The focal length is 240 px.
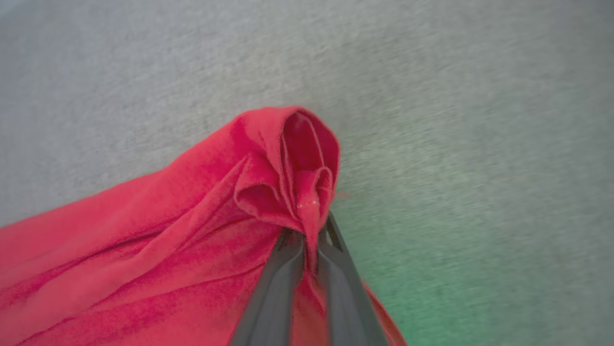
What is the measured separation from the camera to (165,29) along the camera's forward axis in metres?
0.144

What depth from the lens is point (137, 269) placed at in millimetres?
109

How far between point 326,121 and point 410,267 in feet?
0.247

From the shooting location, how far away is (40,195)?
13.8cm

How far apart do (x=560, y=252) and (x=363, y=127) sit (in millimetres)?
97

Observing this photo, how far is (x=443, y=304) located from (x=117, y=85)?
0.205 m

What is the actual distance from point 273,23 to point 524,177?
0.460 ft

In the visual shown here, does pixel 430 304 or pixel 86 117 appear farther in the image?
pixel 86 117

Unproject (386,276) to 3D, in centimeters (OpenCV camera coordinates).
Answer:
(3.5, 4.5, 10.0)

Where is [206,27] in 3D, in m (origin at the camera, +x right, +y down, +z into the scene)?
(-0.056, -0.082, 0.139)

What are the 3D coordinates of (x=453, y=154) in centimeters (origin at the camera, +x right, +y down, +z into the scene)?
(6.4, -0.8, 10.4)

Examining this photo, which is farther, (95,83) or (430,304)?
(95,83)

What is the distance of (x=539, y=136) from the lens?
0.100 m

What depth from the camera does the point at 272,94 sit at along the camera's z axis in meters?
0.122

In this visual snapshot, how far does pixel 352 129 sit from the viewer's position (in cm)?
11.3

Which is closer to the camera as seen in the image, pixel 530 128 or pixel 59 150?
pixel 530 128

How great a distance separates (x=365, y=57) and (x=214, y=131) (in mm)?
83

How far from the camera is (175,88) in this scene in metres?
0.133

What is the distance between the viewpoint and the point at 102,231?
0.117 meters

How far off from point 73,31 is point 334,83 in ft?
0.621

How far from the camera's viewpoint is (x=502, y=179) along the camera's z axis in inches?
3.90
